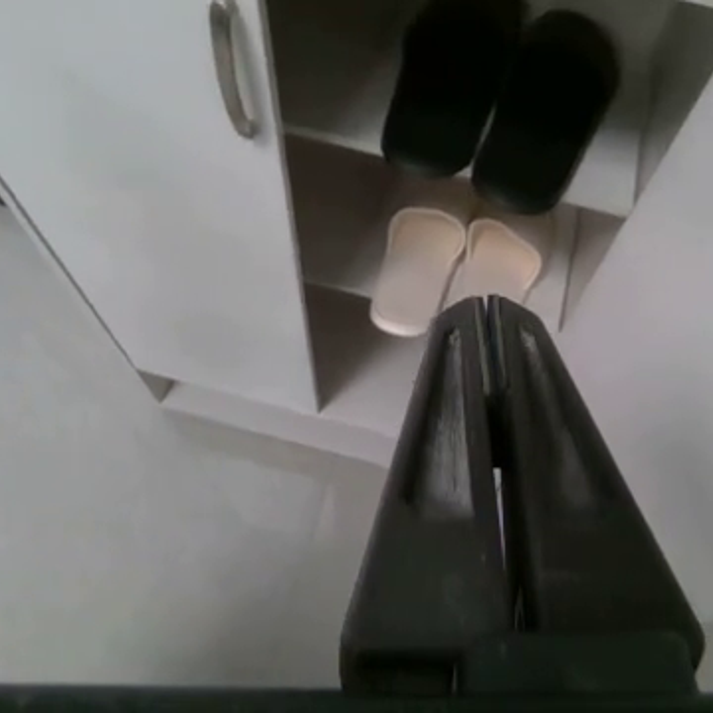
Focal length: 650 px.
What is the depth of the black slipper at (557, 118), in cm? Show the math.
True span: about 8.1 cm
Endpoints: (502, 93), (592, 134)
Span in the image = sqrt((592 - 502)^2 + (134 - 93)^2) = 99 px
Depth = focal length * true span / span in the image = 650 * 8.1 / 99 = 53.2 cm
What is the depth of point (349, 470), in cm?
101.8
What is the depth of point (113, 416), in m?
1.05
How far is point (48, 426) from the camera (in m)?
1.04
